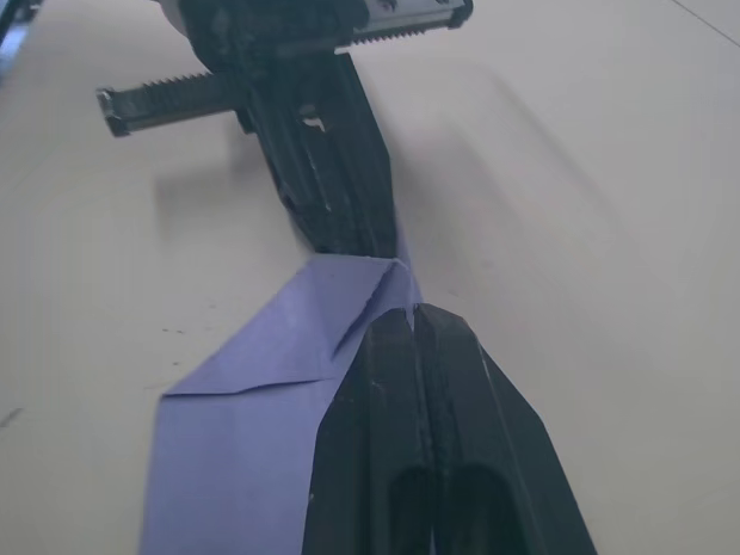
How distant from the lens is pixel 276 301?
0.132 meters

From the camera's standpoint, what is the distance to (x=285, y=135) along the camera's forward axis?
0.433 feet

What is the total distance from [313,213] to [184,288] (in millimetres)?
43

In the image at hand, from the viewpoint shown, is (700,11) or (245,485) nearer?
(245,485)

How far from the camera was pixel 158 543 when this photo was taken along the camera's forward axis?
0.316 ft

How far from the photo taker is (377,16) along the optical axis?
13.3 centimetres

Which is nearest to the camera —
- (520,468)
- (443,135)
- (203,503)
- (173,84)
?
(520,468)

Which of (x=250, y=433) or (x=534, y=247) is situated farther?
(x=534, y=247)

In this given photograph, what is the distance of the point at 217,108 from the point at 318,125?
0.103ft

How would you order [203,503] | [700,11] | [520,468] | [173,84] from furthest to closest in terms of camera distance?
1. [700,11]
2. [173,84]
3. [203,503]
4. [520,468]

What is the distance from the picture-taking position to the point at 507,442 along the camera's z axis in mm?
62

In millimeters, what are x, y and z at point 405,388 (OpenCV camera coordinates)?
(5, 16, 69)

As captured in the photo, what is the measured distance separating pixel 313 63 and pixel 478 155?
0.072 metres

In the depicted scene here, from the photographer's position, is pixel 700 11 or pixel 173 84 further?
pixel 700 11

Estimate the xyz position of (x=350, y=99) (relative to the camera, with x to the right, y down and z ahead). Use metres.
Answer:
(-0.006, -0.053, 0.140)

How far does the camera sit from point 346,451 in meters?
0.063

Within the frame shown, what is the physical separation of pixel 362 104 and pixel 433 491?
0.114m

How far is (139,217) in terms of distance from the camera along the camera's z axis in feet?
0.482

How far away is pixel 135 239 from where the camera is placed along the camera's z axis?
0.466 ft

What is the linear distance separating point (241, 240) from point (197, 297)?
2.3 cm

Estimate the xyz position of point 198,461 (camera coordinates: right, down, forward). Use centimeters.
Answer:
(-3.9, 4.2, 10.8)

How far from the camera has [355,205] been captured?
132 millimetres

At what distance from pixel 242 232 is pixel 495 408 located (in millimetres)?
104
